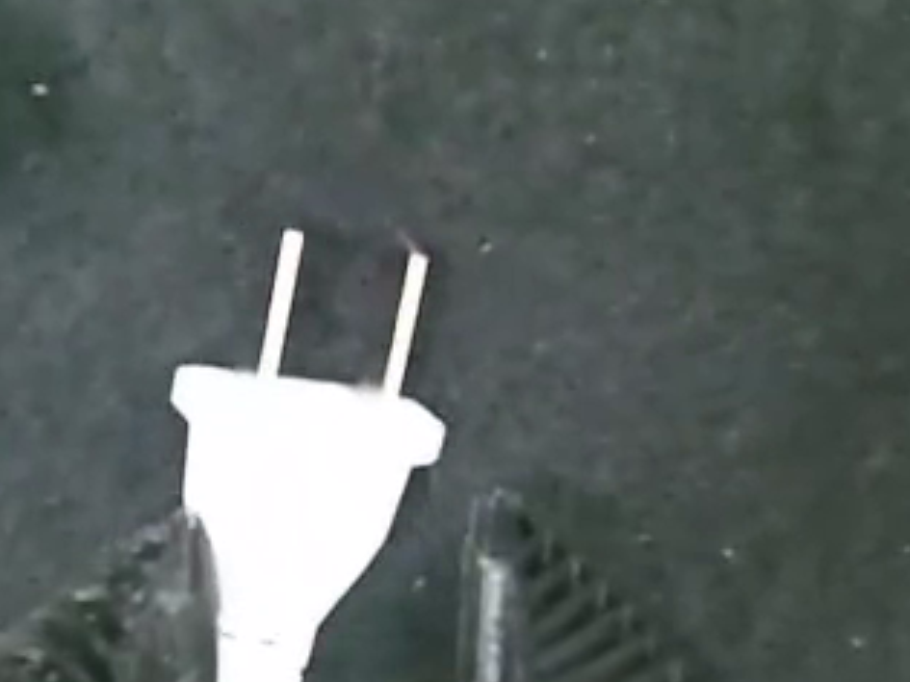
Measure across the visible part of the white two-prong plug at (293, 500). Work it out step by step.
Physical span: about 2.0 cm
Edges: (182, 506), (401, 496)
Span in the image = sqrt((401 - 182)^2 + (506 - 496)^2) = 219 px
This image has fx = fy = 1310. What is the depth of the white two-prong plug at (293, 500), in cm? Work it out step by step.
Distance = focal length * physical span / span in the image = 1310 * 2.0 / 219 = 12.0 cm
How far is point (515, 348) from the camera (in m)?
0.13
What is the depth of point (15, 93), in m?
0.11
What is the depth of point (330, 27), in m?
0.12
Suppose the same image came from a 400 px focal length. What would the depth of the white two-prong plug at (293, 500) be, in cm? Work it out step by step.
Distance = focal length * physical span / span in the image = 400 * 2.0 / 219 = 3.7 cm
